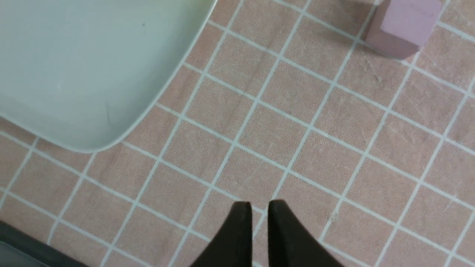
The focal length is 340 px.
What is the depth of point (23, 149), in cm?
28.5
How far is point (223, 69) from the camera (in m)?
0.279
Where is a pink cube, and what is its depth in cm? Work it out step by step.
Location: (403, 24)
Opposite edges: (376, 14), (430, 34)
Apparent span = sqrt((430 - 376)^2 + (34 - 14)^2) = 58 px
Actual span: about 4.1 cm
Distance = focal length * actual span / apparent span = 340 * 4.1 / 58 = 24.0 cm
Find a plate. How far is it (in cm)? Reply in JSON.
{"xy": [93, 52], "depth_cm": 28.2}
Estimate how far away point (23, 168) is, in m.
0.285
